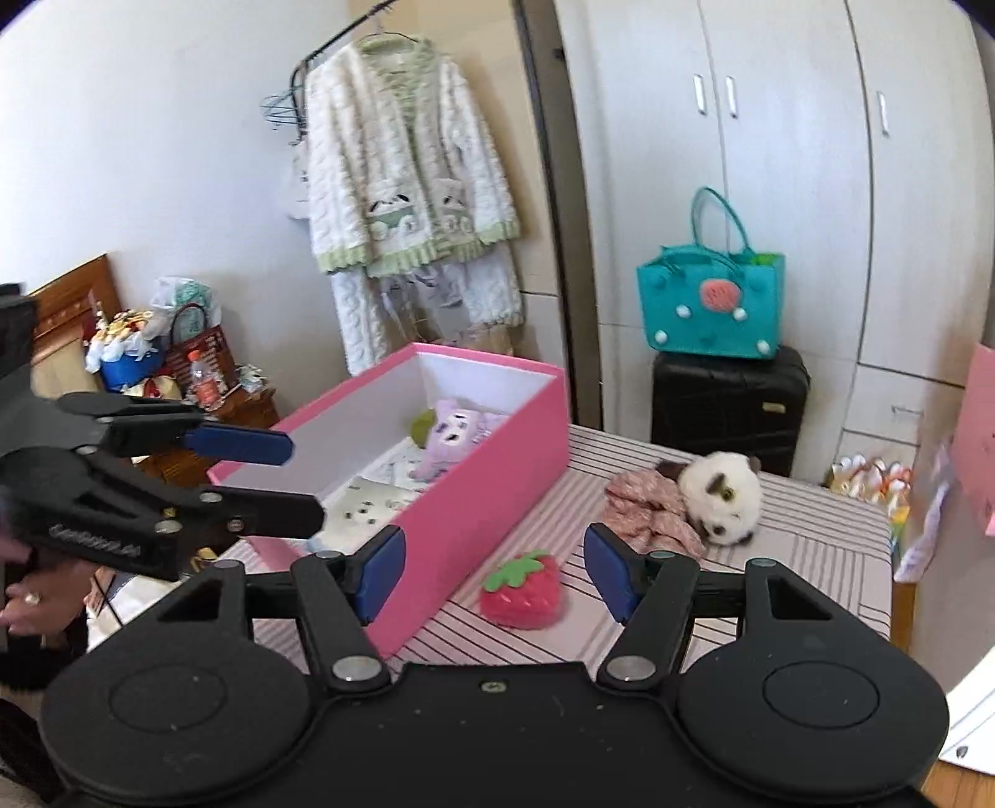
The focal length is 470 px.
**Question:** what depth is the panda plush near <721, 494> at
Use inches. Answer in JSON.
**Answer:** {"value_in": 12.9}

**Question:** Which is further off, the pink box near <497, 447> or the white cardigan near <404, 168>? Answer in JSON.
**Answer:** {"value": "white cardigan"}

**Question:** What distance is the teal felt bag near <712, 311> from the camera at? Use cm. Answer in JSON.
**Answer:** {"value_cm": 85.5}

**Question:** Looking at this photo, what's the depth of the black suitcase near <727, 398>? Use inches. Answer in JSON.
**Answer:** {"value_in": 34.7}

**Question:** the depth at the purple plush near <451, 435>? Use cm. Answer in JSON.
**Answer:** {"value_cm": 47.3}

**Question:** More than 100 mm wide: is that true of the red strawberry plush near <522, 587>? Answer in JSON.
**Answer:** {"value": false}

